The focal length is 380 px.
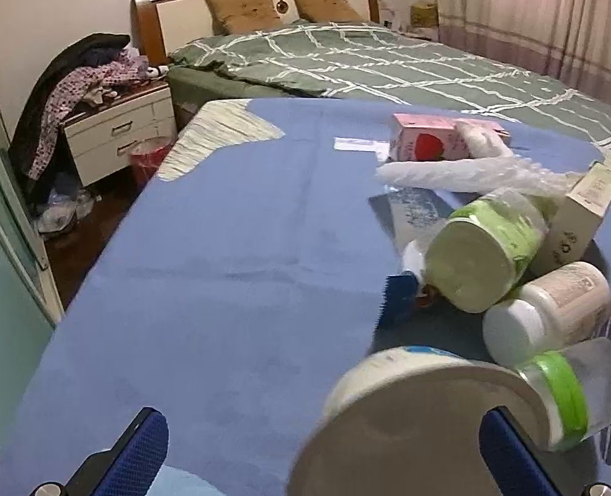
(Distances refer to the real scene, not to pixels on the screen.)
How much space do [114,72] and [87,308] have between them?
180.7cm

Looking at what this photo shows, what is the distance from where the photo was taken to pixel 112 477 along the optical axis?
67 millimetres

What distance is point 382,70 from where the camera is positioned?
151.1cm

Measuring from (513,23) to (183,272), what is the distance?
331.9cm

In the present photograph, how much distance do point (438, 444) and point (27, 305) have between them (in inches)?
35.80

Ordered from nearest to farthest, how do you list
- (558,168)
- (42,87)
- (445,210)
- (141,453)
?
(141,453), (445,210), (558,168), (42,87)

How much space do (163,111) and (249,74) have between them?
590 millimetres

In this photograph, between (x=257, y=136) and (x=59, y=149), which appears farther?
(x=59, y=149)

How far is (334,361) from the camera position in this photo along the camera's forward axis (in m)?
0.20

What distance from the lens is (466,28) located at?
106.42 inches

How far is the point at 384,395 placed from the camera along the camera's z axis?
0.337 ft

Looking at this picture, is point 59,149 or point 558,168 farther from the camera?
point 59,149

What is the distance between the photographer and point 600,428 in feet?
0.40

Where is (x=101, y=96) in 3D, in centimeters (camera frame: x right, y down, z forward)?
(-96.2, -76.1, 153.3)

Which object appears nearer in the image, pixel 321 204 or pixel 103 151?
pixel 321 204

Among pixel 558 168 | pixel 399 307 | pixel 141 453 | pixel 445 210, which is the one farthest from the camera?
pixel 558 168

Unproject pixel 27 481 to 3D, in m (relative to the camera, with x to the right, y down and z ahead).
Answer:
(-0.152, 0.116, 0.134)

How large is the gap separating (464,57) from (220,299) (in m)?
2.35

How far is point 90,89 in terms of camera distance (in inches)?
58.97

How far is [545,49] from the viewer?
2.26 metres

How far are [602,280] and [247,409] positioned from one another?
21.9 centimetres

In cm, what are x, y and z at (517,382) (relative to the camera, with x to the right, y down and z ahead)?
(6.9, 4.2, 10.4)

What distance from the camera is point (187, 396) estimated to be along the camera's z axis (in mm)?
181
